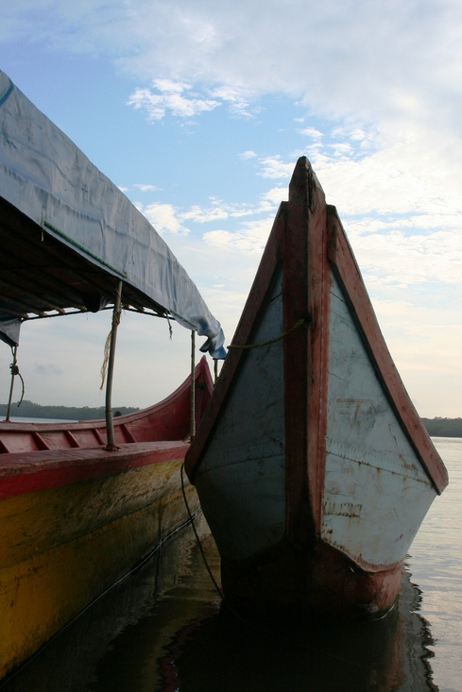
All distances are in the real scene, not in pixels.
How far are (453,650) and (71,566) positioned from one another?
3.01 meters

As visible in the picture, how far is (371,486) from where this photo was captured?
4.39m

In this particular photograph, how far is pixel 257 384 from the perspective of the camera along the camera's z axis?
4286 mm

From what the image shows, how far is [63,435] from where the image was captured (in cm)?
639

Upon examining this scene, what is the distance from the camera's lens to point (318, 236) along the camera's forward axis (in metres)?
4.07

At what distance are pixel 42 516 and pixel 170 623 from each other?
1.75 meters

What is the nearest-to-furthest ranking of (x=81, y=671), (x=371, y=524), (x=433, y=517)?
(x=81, y=671)
(x=371, y=524)
(x=433, y=517)

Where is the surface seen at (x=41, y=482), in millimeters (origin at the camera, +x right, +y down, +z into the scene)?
(-1137, 818, 3485)

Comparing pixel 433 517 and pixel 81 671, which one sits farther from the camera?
pixel 433 517

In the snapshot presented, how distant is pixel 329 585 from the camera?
4.33 metres

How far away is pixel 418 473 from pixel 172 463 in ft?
9.57

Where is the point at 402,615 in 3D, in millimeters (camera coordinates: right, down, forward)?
(1563, 2461, 5430)

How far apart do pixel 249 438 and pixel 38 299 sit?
3.39m

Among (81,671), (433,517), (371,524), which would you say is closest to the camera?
(81,671)

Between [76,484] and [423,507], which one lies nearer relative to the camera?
[76,484]

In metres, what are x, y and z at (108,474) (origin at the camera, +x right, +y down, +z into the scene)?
(-0.98, 1.02, 4.65)

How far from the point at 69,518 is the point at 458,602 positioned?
4080 mm

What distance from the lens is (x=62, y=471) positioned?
12.3 feet

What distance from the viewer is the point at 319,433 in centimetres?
402

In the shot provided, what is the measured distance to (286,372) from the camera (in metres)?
4.05

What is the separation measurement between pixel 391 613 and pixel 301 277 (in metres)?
3.34

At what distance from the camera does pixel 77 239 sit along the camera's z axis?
386 cm
